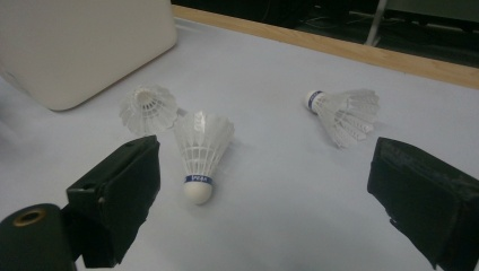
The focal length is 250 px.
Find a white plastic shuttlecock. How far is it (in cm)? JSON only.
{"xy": [346, 110], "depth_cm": 26.4}
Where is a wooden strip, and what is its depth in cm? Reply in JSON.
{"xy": [441, 70], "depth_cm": 38.6}
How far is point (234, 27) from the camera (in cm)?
54.2
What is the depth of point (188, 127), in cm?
23.6
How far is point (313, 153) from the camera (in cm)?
26.7
